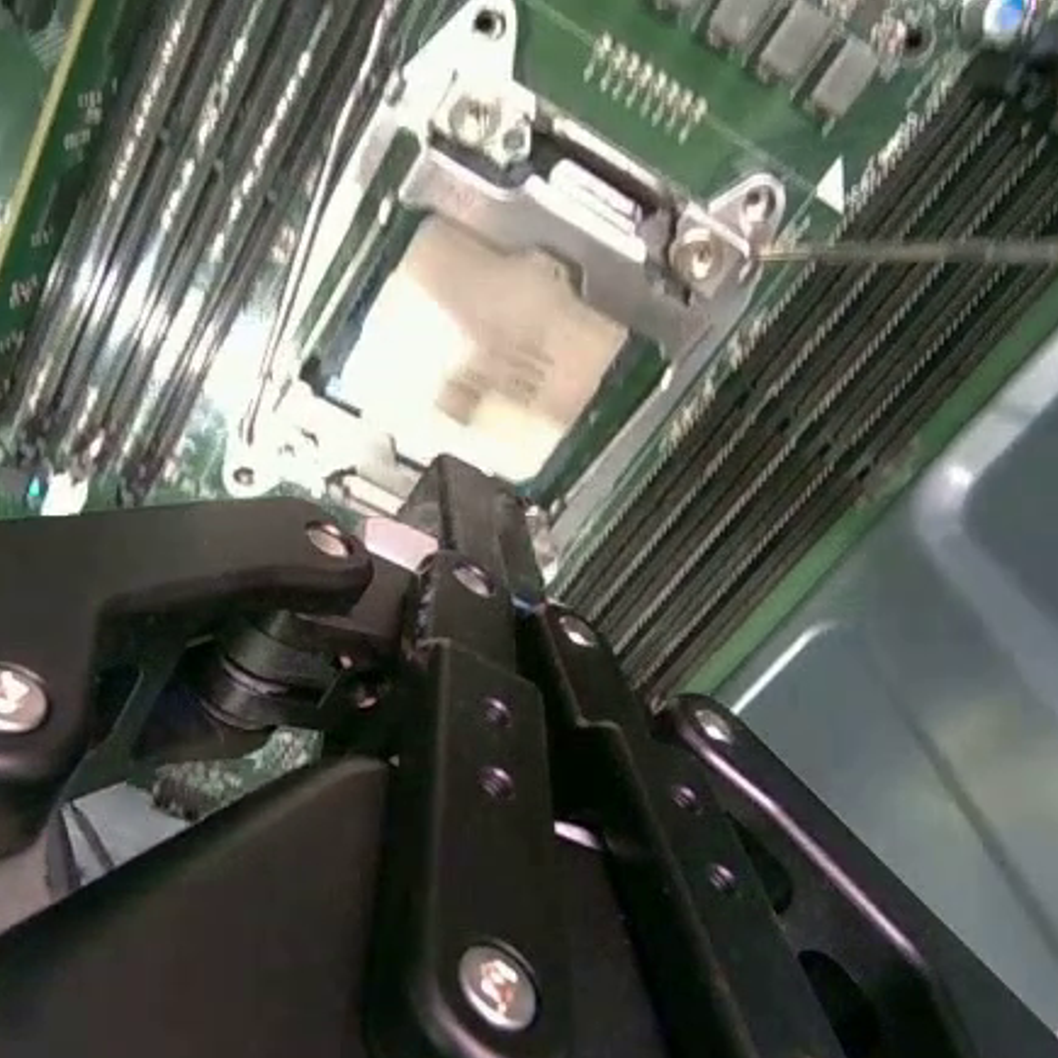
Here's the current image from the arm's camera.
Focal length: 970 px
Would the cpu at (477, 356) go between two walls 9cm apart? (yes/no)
Yes.
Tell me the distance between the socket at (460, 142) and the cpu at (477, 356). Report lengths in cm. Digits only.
3.7
